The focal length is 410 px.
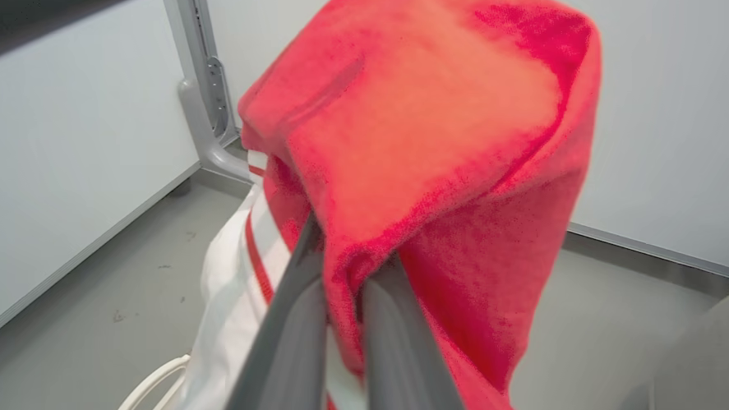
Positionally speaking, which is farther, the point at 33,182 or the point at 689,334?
the point at 33,182

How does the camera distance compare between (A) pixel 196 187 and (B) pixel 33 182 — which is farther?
(A) pixel 196 187

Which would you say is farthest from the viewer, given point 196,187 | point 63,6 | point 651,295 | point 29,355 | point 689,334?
point 196,187

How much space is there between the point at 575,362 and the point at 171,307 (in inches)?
23.16

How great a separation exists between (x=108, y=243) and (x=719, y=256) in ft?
3.21

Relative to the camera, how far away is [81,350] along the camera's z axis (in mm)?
562

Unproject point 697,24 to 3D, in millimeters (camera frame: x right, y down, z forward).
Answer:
(369, -200, 448)

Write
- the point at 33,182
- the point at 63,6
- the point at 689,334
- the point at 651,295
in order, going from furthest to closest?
the point at 651,295 → the point at 33,182 → the point at 689,334 → the point at 63,6

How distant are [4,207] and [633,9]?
79.2 cm

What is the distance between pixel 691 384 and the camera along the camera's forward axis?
380 millimetres

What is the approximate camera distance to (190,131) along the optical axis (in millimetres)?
706

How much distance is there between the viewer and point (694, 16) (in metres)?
0.45

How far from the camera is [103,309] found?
2.011 feet

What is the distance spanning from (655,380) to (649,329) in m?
0.21

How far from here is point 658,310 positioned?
2.120 feet

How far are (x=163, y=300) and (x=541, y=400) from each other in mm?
554

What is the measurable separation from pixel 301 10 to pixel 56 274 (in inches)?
21.58

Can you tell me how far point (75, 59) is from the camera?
0.48 meters

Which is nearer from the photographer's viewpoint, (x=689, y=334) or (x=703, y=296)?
(x=689, y=334)

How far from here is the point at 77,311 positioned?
0.61 metres

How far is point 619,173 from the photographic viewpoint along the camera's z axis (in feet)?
1.94

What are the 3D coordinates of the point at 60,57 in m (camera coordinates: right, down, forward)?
(-0.383, -0.184, 0.458)

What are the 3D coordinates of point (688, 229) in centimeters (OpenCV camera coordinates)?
(45.7, 3.4, 60.1)
